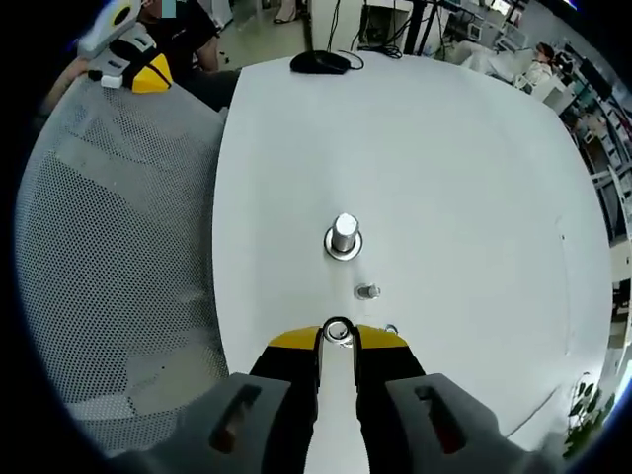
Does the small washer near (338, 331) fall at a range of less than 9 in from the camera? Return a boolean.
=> True
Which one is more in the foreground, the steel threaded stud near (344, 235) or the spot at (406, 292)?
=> steel threaded stud near (344, 235)
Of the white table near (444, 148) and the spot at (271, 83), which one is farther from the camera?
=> spot at (271, 83)
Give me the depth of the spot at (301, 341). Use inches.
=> 3.3
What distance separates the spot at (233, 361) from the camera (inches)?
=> 7.2
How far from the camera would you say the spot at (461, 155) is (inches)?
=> 9.8
